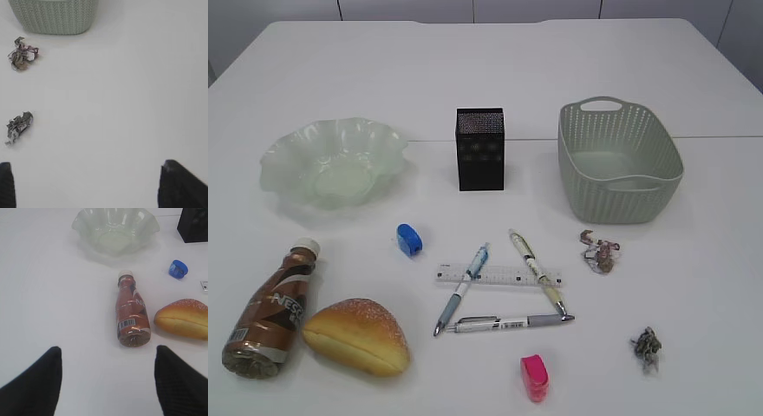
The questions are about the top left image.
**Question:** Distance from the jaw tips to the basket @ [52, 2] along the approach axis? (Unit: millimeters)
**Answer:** Roughly 373mm.

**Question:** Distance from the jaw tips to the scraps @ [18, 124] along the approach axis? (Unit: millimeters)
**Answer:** Roughly 246mm.

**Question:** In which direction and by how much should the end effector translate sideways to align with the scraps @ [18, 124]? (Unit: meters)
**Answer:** Looks like 0.08m to the left.

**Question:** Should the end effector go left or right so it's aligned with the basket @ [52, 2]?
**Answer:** The answer is left.

